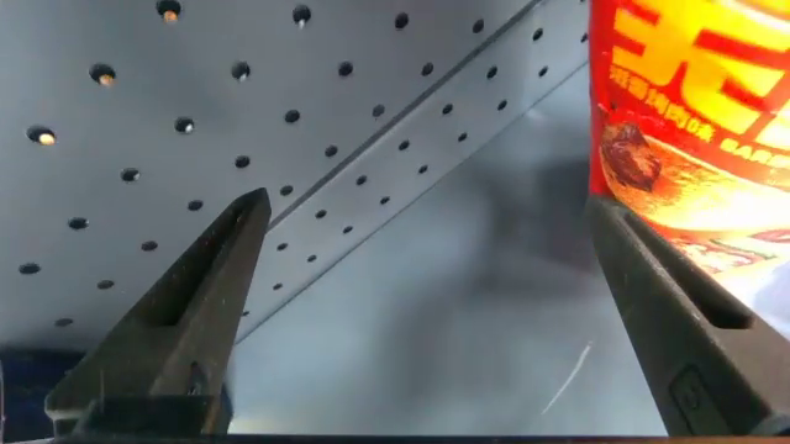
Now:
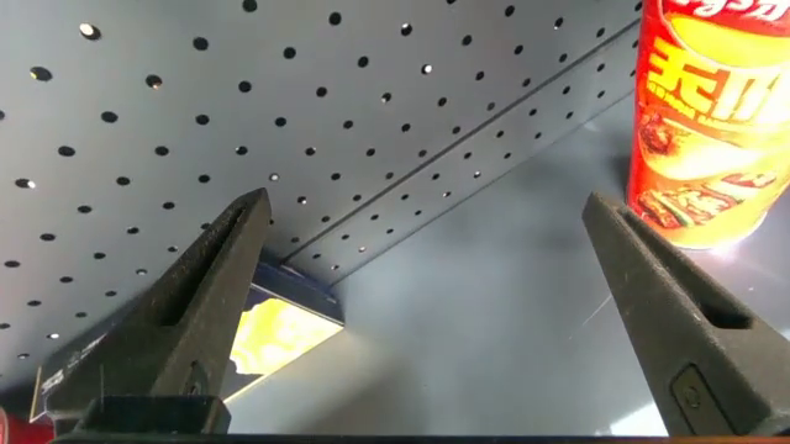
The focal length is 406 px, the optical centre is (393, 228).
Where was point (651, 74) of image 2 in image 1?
[618, 54]
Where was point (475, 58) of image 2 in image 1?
[331, 38]
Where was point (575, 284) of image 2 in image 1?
[525, 358]
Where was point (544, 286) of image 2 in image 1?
[483, 363]
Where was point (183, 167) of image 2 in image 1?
out of view
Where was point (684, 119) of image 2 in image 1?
[689, 140]
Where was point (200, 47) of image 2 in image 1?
out of view
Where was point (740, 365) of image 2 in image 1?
on the gripper
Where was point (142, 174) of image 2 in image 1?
out of view
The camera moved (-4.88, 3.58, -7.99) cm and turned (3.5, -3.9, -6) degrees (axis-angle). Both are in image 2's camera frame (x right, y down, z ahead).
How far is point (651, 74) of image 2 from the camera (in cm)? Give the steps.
In image 1: (618, 54)
Lens distortion: small
Corrected for the turn = (618, 54) rotated by (-3.5, 3.9, 6) degrees = (666, 102)
Parallax in y = 102 - 74 = 28 px
Pixels from centre = 102 - 228 = -126 px
Depth = (focal length * move down - pixels from centre * move ahead) / parallax = (406 * 3.58 - (-126) * (-7.99)) / 28 = (1453.48 - 1006.74) / 28 = 446.74 / 28 = 16.0 cm
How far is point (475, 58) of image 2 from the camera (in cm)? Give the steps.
In image 1: (331, 38)
Lens distortion: small
Corrected for the turn = (331, 38) rotated by (-3.5, 3.9, 6) degrees = (378, 65)
Parallax in x = 378 - 475 = -97 px
Pixels from centre = 378 - 393 = -15 px
Depth = (focal length * move right - pixels from centre * move ahead) / parallax = (406 * (-4.88) - (-15) * (-7.99)) / (-97) = (-1981.28 - 119.85) / (-97) = -2101.13 / (-97) = 21.7 cm
